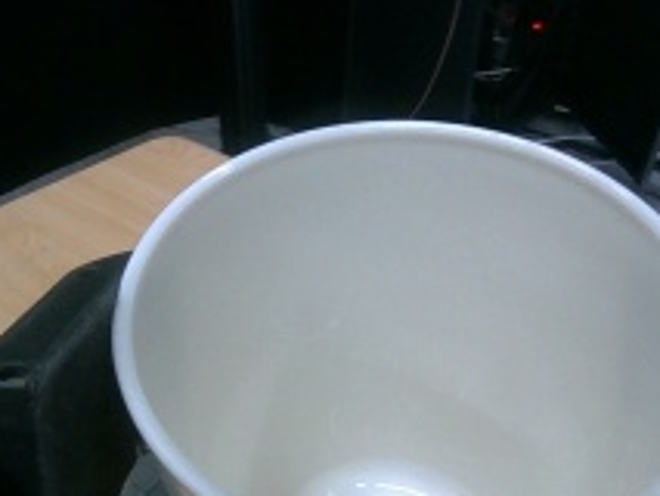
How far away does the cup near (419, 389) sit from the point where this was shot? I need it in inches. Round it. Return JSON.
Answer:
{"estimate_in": 6}
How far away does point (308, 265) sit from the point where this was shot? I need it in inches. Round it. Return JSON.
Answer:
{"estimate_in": 5}
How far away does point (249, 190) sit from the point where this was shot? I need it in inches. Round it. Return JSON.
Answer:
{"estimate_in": 4}
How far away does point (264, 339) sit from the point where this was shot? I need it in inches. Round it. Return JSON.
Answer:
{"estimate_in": 5}
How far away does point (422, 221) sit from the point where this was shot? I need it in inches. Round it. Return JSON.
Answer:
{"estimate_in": 5}
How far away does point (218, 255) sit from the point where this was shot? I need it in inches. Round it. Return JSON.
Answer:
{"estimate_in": 4}
